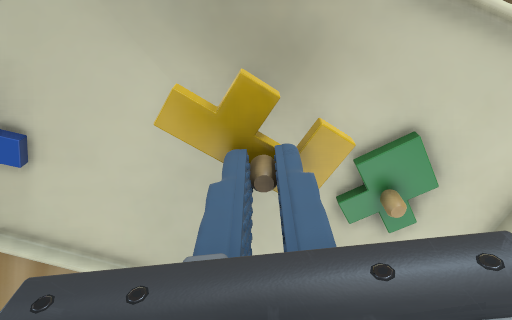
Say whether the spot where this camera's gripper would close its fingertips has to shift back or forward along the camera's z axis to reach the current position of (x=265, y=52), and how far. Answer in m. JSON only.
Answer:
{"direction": "forward", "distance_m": 0.035}

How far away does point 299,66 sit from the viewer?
0.662 ft

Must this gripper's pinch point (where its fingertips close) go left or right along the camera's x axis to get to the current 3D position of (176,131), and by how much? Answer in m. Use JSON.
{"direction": "left", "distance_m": 0.041}

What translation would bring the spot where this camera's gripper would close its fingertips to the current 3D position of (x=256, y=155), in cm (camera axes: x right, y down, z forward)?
(-0.3, -0.5, 0.2)

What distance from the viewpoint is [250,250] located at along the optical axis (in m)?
0.12

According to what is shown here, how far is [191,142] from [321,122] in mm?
62

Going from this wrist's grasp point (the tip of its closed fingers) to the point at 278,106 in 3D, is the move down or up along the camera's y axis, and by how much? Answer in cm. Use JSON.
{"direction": "up", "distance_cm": 3.6}

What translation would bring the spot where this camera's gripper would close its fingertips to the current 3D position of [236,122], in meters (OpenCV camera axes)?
(-0.012, -0.020, -0.006)

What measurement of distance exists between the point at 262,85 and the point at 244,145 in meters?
0.03

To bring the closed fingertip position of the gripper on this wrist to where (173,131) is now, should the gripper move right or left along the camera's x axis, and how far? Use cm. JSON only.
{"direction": "left", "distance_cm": 4.2}

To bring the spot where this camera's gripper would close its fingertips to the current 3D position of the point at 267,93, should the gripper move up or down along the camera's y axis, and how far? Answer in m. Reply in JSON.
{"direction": "up", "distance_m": 0.032}

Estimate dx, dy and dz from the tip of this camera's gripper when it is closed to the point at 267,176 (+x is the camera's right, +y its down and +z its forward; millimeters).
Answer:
(2, 5, -15)

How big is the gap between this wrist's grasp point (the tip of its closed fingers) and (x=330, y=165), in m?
0.03

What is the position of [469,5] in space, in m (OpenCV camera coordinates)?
(0.117, -0.084, 0.185)

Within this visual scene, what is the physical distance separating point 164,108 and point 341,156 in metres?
0.09

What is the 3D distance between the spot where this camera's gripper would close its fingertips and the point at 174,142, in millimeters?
85

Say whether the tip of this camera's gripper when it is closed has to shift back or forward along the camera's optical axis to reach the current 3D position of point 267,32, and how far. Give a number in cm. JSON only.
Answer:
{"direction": "forward", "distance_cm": 2.9}

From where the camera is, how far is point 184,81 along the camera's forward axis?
207 mm

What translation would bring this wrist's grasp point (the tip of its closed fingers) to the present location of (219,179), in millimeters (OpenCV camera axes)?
(-29, 11, 74)

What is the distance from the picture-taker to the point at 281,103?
212mm
